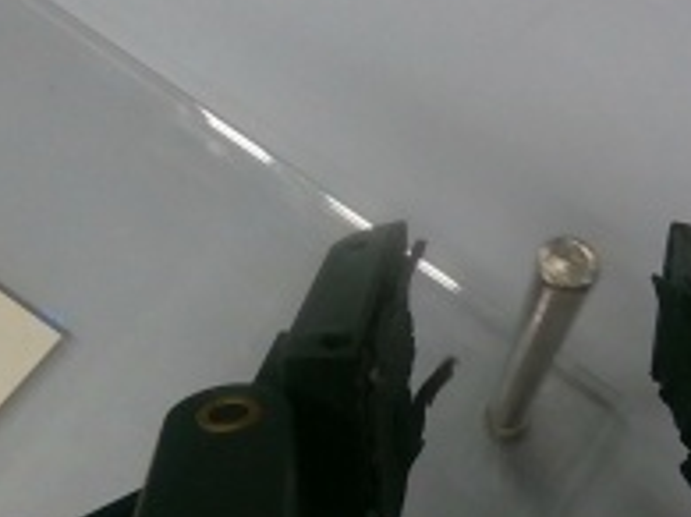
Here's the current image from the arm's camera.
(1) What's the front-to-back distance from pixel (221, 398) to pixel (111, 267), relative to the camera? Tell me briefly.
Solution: Pixel (111, 267) is farther from the camera than pixel (221, 398) by 8.5 cm.
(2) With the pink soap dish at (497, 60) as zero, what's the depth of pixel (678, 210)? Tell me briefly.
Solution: I don't see the pink soap dish anywhere in the frame.
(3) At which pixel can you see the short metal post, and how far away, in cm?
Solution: (540, 338), 10.4 cm
